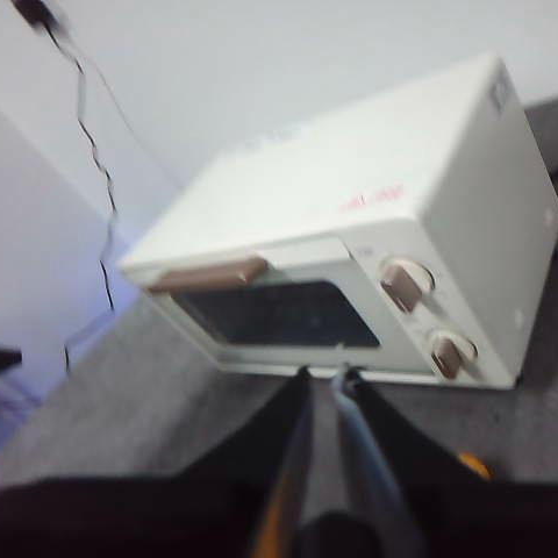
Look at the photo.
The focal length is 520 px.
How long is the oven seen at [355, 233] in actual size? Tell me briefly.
Somewhere around 39.8 cm.

